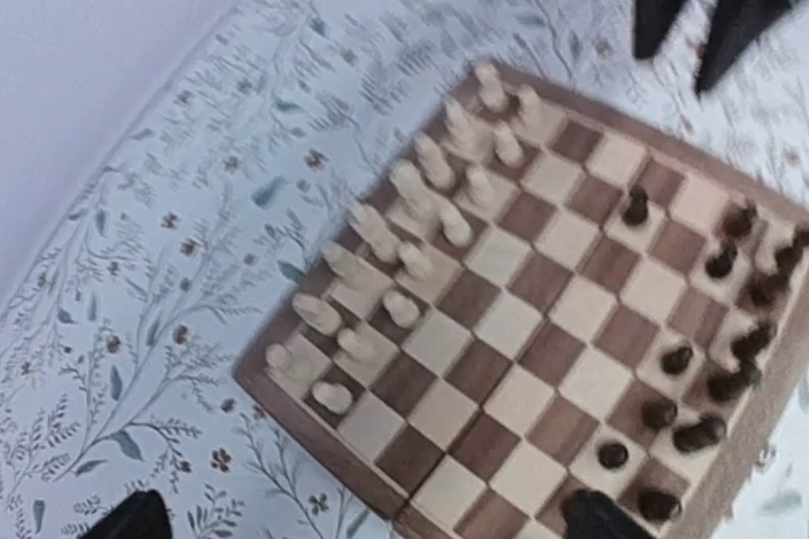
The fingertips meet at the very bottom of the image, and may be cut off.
(1) How much does the wrist need to advance for the fingertips to be even with the board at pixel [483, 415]?
Solution: 15 centimetres
(2) How far does the TCP still need to travel forward to reach the level of the dark pawn at pixel [708, 432]?
Solution: 9 centimetres
(3) What lateral offset do the fingertips have to make up to be aligned with the dark pawn at pixel [708, 432]?
Solution: 16 centimetres to the right
(4) Which way should the end effector shift to line up with the board, left or right?
Solution: right
